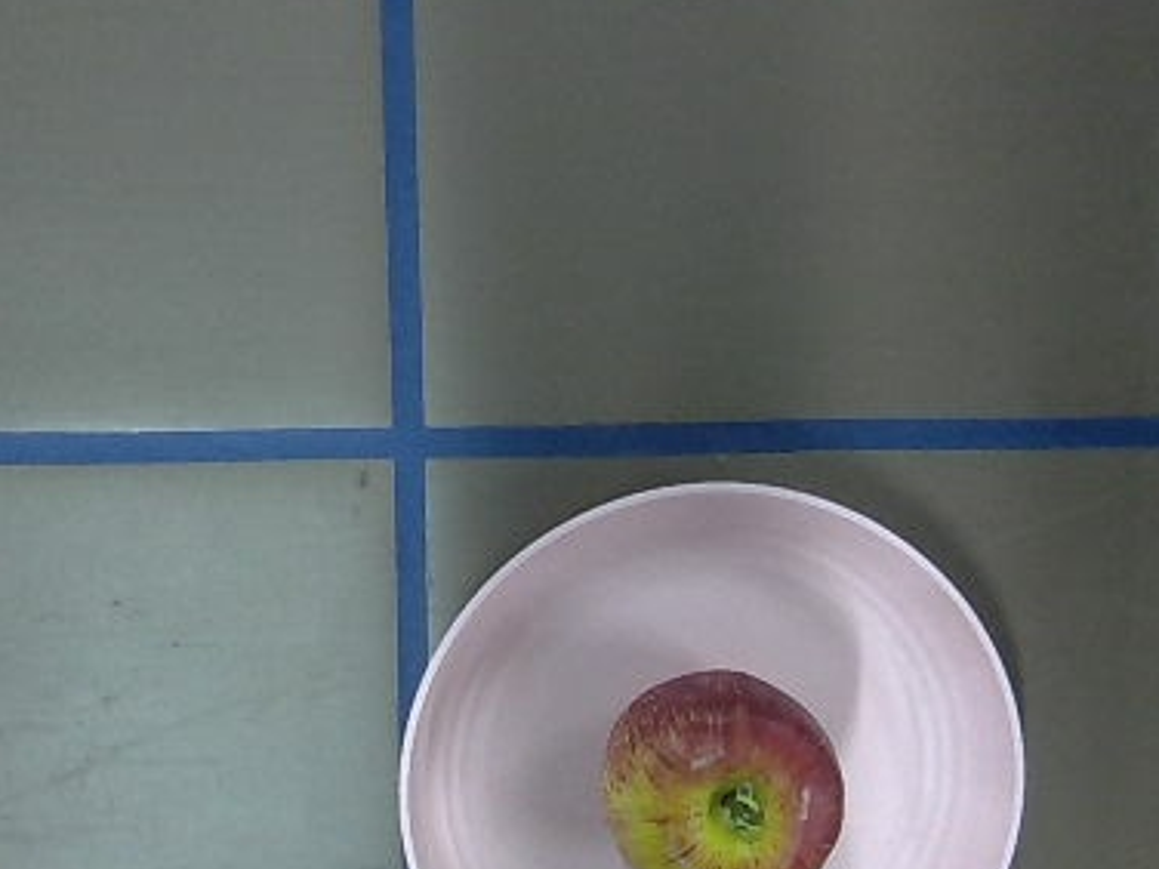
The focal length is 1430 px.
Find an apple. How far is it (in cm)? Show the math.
Position in the image: (725, 796)
Endpoints: (605, 790), (843, 790)
Span in pixels = 843 − 605 = 238 px
True span ≈ 6.8 cm
Depth = focal length × true span ÷ span in pixels = 1430 × 6.8 ÷ 238 = 40.9 cm
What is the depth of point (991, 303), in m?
0.454
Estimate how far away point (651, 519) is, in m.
0.447
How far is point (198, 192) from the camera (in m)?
0.444
